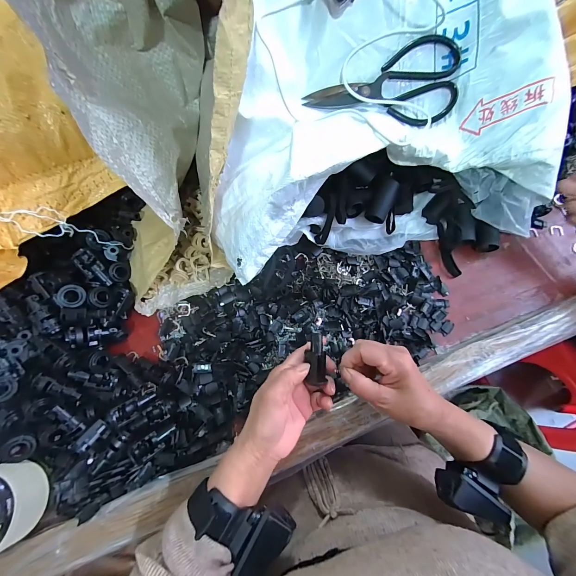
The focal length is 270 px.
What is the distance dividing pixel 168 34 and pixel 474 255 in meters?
0.50

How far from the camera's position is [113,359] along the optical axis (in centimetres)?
34.3

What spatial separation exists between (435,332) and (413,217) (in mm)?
185

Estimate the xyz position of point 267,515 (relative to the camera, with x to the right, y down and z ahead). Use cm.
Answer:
(-1.8, 20.4, 24.4)

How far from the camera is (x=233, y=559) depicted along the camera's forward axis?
23.6cm

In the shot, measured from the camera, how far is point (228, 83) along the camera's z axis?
0.23m

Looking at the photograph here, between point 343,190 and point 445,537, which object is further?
point 343,190

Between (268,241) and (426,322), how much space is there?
0.845 feet

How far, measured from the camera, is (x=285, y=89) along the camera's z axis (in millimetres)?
368

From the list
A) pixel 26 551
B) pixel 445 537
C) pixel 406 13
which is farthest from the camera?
pixel 406 13

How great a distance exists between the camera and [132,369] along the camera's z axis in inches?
13.60

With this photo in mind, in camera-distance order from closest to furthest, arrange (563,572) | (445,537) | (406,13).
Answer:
1. (445,537)
2. (563,572)
3. (406,13)

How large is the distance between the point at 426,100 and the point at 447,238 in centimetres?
19.9

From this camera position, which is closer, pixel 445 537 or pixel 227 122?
pixel 445 537

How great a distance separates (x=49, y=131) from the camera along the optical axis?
0.989ft

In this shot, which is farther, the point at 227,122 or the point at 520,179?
the point at 520,179

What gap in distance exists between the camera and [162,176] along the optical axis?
0.30m

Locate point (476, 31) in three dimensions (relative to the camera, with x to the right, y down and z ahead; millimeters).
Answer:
(237, -323, 341)

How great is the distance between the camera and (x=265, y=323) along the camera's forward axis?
1.228 ft

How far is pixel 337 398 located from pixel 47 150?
456 mm

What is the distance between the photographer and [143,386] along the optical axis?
1.158ft

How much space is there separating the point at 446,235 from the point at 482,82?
0.20m

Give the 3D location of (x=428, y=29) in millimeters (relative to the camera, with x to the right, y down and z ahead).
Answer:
(180, -329, 346)
